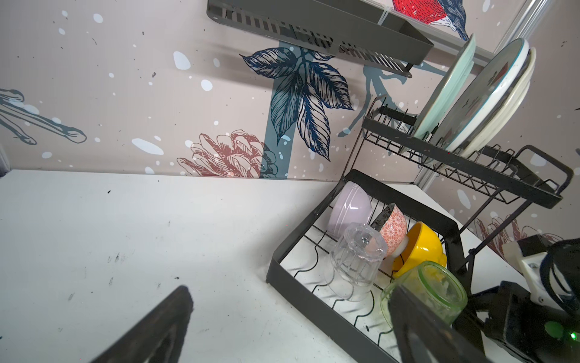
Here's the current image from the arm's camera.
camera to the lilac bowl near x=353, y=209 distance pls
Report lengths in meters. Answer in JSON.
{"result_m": 0.388}
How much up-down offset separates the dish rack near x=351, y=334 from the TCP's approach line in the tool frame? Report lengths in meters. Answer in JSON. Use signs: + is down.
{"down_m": 0.207}
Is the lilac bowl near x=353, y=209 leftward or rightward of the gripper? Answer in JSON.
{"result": "right"}
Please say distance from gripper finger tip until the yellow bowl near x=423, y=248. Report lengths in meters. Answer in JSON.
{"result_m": 0.366}
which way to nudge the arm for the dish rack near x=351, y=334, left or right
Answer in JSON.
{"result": "right"}
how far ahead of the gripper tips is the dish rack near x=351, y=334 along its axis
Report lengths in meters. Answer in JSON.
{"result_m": 0.092}
